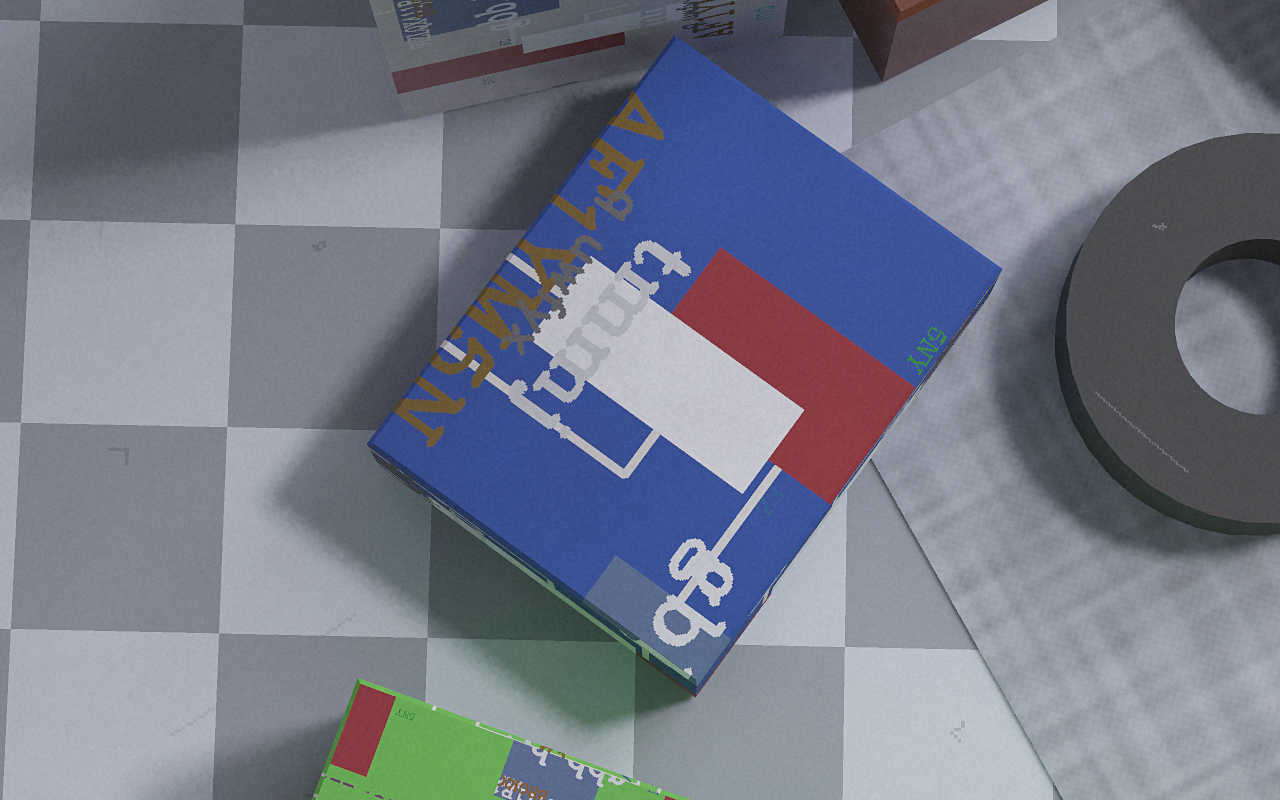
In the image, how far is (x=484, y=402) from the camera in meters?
0.641

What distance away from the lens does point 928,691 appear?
66.3 centimetres

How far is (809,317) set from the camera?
643 mm

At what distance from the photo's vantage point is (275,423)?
671 mm

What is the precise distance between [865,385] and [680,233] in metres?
0.042

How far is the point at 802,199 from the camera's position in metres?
0.646

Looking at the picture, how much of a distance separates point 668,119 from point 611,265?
0.028 m

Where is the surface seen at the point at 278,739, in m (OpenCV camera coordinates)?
(-0.066, 0.062, 0.662)

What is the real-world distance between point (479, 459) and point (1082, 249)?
0.377ft

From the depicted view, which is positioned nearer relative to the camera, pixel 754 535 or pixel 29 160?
pixel 754 535

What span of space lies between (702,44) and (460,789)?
0.501 feet

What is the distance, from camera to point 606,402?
641 millimetres

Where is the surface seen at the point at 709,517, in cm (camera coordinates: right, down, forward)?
(1.2, 2.1, 63.8)

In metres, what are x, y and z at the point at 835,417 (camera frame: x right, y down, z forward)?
(0.034, 0.003, 0.640)

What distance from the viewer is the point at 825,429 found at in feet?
2.100

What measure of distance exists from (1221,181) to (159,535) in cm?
20.3

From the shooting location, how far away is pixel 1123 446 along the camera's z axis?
65.0cm

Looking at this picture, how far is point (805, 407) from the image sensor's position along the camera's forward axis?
0.641 m

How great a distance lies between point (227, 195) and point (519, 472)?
0.277 feet
